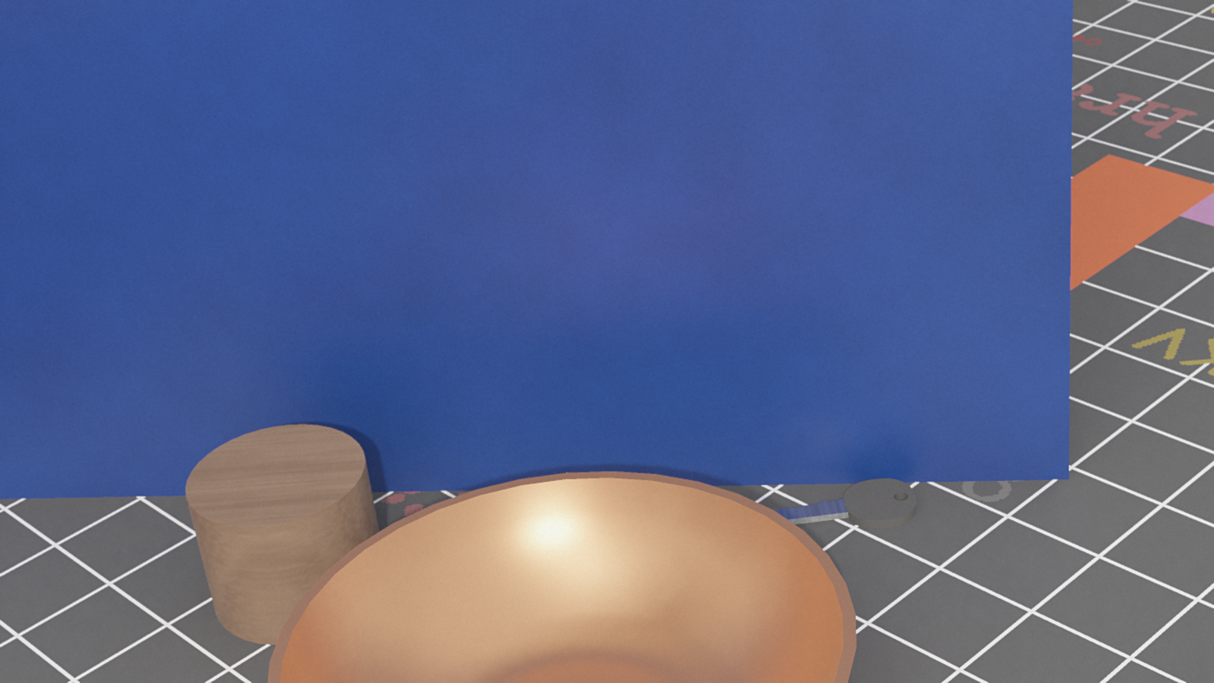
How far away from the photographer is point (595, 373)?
0.582m

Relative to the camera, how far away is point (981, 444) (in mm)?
578

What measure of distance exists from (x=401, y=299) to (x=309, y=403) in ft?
0.153

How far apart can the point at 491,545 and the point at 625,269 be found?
0.084 m

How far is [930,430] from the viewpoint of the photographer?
1.897ft

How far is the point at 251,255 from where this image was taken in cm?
57.5

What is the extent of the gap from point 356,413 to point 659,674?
0.431 feet

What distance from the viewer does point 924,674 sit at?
517 millimetres

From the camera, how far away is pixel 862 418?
0.579m

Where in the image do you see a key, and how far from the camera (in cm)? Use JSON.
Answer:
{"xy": [863, 505], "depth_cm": 57.6}

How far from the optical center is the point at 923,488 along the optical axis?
1.919 feet

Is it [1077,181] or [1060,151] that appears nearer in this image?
[1060,151]

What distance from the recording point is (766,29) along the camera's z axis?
522 millimetres

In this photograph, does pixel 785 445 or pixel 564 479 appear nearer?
pixel 564 479

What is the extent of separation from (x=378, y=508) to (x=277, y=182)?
0.104 metres

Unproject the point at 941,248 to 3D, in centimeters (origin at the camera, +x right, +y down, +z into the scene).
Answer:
(8.8, -2.5, 54.8)

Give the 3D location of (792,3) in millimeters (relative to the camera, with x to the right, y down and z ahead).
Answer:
(46, -85, 518)

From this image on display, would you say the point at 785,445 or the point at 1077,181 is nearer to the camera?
the point at 785,445
